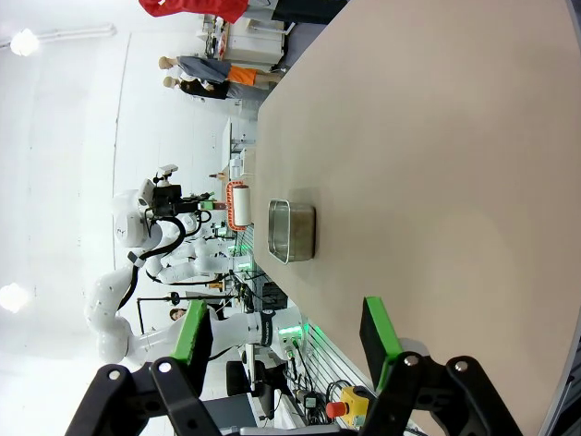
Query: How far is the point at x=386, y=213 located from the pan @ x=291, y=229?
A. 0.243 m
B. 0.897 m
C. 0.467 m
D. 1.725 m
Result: A.
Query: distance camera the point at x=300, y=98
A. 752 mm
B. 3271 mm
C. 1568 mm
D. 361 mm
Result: A.
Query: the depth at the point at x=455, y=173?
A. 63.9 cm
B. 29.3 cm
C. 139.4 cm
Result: B.
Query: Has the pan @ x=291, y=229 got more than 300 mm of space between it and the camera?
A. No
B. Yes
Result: B.
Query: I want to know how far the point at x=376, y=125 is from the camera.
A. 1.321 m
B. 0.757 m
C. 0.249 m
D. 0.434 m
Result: D.
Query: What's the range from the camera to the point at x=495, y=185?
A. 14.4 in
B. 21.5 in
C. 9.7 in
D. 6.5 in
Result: C.
